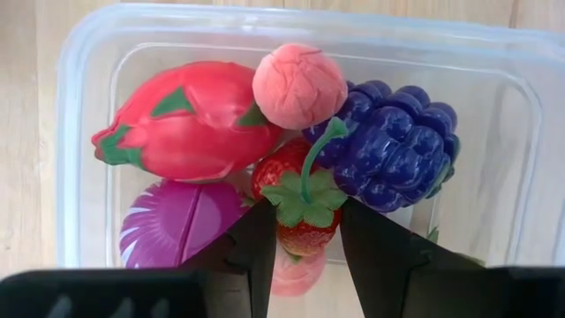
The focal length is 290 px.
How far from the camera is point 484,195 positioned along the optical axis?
0.138 meters

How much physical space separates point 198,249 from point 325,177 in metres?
0.054

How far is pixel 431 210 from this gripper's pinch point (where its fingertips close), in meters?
0.070

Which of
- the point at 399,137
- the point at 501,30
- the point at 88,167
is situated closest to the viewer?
the point at 399,137

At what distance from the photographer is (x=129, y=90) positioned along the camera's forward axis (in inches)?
5.82

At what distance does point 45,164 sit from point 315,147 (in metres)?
0.154

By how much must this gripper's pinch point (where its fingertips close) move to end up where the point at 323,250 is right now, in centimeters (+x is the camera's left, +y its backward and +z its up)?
(-0.6, -0.7, -1.7)

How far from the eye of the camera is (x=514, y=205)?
13.8cm

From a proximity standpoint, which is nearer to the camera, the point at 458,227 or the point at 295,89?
the point at 295,89

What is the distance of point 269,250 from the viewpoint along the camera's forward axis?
8.4cm

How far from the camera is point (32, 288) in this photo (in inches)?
1.36

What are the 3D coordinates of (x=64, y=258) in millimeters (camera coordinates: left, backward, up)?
(126, -161, -55)

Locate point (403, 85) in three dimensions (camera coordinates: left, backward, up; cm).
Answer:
(-5.7, -13.6, 3.7)

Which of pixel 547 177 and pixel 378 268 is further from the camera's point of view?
pixel 547 177

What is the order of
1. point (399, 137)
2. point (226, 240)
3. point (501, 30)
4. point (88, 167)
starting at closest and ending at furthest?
point (226, 240) < point (399, 137) < point (501, 30) < point (88, 167)

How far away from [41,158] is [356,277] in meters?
0.174

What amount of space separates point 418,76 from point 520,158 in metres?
0.063

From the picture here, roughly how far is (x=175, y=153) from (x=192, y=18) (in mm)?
81

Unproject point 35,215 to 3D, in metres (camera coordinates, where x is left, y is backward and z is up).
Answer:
(0.141, -0.160, -0.030)

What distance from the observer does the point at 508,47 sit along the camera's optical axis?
13.1cm

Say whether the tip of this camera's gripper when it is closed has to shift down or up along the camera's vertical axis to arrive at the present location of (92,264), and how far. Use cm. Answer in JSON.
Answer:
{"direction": "down", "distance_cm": 3.9}

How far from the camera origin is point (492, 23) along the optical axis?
13.0cm

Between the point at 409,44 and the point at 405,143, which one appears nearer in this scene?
the point at 405,143

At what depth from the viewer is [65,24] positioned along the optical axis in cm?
14.7

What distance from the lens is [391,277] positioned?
0.066 meters

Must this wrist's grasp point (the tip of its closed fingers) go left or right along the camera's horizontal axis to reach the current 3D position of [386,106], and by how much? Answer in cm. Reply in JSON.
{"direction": "right", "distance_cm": 2.4}

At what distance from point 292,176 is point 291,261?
3.5 centimetres
